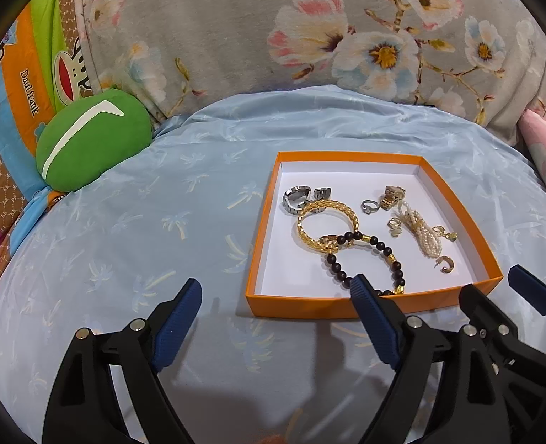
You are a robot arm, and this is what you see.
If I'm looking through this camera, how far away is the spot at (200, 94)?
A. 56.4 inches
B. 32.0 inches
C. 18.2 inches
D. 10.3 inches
C
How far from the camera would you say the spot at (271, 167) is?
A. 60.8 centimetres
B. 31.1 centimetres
B
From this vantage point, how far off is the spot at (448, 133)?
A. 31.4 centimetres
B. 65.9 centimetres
A
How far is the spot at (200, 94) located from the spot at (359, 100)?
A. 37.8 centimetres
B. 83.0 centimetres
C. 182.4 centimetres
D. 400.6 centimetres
A
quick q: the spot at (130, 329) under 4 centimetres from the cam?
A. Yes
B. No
B
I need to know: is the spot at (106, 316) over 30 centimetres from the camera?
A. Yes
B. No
B
